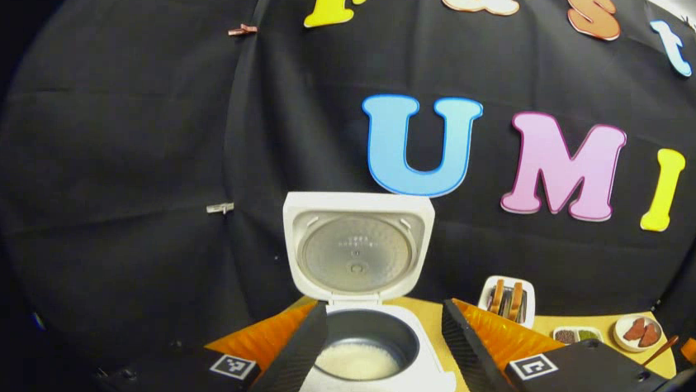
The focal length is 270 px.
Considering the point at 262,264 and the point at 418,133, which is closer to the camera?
the point at 418,133

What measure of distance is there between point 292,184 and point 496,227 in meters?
0.610

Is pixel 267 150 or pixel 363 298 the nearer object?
pixel 363 298

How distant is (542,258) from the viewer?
21.60 inches

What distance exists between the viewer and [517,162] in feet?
1.831

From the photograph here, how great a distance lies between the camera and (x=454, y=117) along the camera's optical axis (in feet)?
1.998

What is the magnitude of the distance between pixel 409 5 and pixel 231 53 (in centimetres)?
62.3

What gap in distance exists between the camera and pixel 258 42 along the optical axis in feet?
2.522

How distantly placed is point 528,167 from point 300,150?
0.640 m

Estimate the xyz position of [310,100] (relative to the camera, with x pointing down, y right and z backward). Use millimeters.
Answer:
(-330, -123, -760)

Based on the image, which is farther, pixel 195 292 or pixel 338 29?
pixel 195 292

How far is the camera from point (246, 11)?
0.713 meters

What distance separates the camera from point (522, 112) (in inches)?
20.60

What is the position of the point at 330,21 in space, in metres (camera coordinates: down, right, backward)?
(-0.626, -0.076, -0.669)

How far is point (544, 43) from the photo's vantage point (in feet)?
1.435

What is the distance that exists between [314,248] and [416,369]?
280mm

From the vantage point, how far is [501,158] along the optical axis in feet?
1.887

